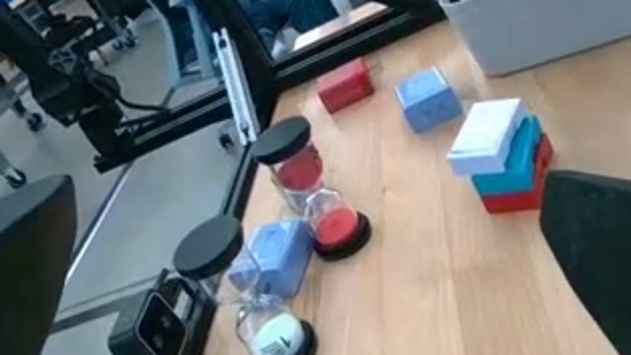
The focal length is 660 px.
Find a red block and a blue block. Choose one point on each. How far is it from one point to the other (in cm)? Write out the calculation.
Red block: at (345, 85), depth ≈ 69.4 cm
Blue block: at (426, 95), depth ≈ 56.4 cm
Difference across the image ≈ 5.3 cm
Depth difference = 69.4 - 56.4 = 13.0 cm
Straight-line distance = √(difference across the image² + depth difference²) = √(5.3² + 13.0²) = 14.0 cm
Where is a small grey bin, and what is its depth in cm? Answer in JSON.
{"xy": [547, 3], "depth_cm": 52.5}
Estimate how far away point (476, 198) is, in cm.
45.3
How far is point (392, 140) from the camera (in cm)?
58.5
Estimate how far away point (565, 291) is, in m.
0.347
